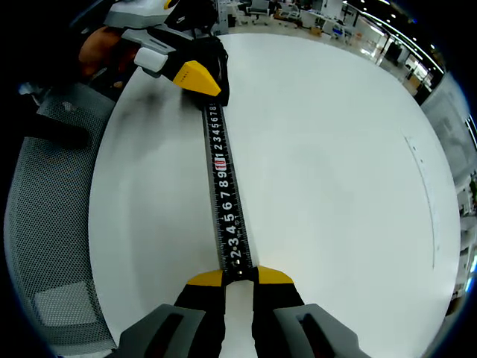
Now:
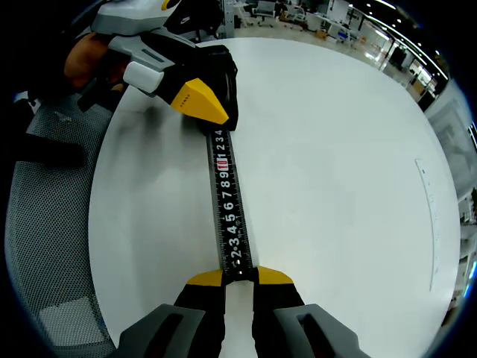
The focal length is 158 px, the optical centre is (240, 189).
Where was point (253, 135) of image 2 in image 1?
[243, 111]
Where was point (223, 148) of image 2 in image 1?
[216, 119]
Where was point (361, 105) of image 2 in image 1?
[348, 88]
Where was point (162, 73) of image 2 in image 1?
[166, 56]
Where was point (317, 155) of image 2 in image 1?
[303, 126]
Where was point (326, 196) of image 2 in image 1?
[313, 161]
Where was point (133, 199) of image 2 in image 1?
[133, 171]
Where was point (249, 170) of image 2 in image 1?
[240, 138]
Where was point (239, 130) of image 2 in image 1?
[231, 108]
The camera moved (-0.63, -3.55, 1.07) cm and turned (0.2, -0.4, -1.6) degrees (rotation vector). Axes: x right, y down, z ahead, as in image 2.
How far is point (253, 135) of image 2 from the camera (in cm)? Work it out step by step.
Match in image 1: (243, 111)
Lens distortion: too large to triangulate
Depth by eye ≈ 16.7 cm
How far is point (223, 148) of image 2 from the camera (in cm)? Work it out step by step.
Match in image 1: (216, 119)
Lens distortion: too large to triangulate
Depth by eye ≈ 14.5 cm
